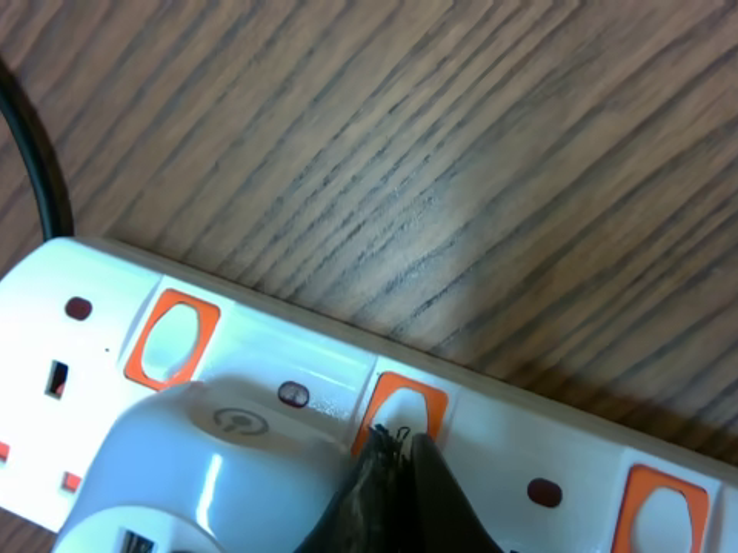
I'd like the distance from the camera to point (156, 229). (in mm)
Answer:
144 millimeters
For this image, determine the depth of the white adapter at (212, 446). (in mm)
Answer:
87 millimeters
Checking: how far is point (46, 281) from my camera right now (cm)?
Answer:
12.2 centimeters
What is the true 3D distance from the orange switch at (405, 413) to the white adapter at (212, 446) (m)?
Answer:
0.040 meters
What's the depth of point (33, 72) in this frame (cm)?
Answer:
15.3 centimeters
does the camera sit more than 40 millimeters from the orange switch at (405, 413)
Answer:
Yes
